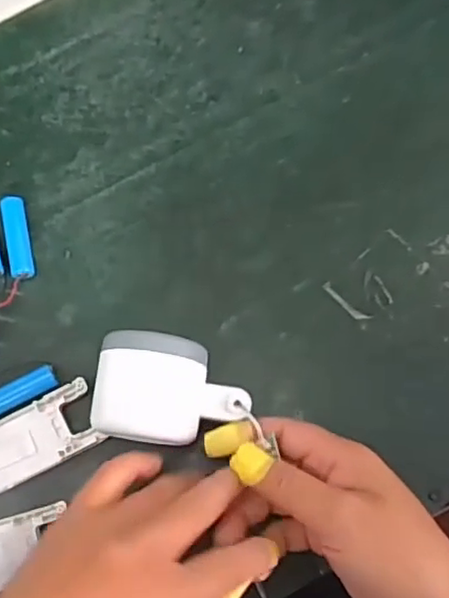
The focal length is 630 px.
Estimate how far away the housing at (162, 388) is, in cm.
34.5
